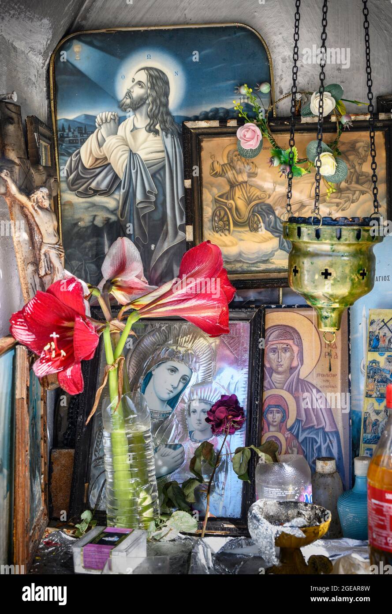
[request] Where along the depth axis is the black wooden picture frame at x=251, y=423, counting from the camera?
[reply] about 1.43 m
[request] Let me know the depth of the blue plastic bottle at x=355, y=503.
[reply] about 1.37 m
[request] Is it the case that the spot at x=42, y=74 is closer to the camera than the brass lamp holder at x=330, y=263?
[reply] no
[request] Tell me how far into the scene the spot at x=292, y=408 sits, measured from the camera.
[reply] about 1.46 m
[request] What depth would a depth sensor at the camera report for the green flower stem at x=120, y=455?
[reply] about 1.34 m
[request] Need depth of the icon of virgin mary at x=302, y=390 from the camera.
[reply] about 1.46 m
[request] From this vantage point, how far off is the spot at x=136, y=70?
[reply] about 1.49 m
